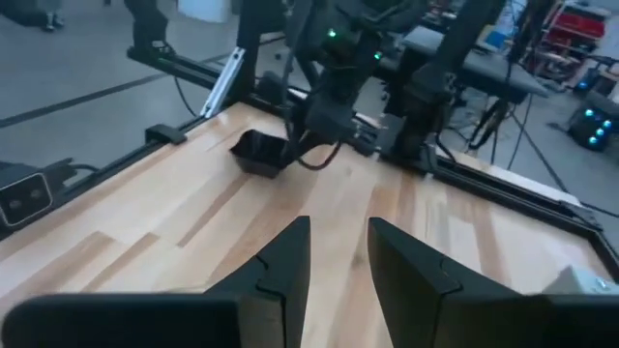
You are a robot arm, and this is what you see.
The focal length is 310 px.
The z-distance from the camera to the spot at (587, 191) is 2852 millimeters.
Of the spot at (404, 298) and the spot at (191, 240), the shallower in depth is the spot at (404, 298).
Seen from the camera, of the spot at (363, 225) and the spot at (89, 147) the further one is the spot at (89, 147).
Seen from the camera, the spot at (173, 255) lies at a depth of 330 millimeters.
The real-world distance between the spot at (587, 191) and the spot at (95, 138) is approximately 3937 millimeters.
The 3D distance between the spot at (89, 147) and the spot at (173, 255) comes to 1723 millimeters.
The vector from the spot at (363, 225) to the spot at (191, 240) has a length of 230 millimeters.
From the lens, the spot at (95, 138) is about 1749 millimeters away.
